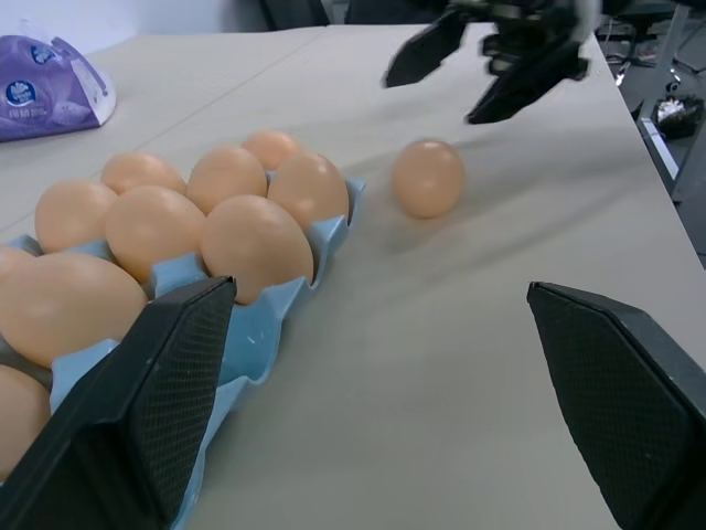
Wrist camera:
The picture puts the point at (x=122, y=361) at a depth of 6.3 cm.
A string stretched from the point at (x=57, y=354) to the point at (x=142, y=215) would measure 6.5 cm.
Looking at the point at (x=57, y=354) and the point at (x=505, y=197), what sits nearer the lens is the point at (x=57, y=354).
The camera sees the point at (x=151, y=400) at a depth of 6.1 cm.
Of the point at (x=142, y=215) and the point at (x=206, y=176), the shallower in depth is the point at (x=142, y=215).
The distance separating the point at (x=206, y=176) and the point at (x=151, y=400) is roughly 18.3 cm.
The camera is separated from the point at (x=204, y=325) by 8.2 cm.
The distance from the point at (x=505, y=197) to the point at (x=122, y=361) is 25.5 cm.
